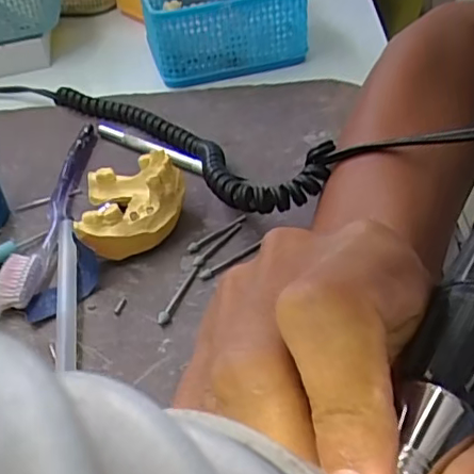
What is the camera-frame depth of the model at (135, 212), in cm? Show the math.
Edge pixels: (73, 222), (177, 222)
True span across the view ≈ 5.8 cm
Span in pixels = 177 − 73 = 104 px
Focal length ≈ 600 px
Depth = focal length × true span / span in pixels = 600 × 5.8 / 104 = 33.5 cm
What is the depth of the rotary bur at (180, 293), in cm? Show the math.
Edge pixels: (195, 265), (159, 325)
True span across the view ≈ 3.5 cm
Span in pixels = √((195 − 159)² + (325 − 265)²) = 70 px
Depth = focal length × true span / span in pixels = 600 × 3.5 / 70 = 30.0 cm
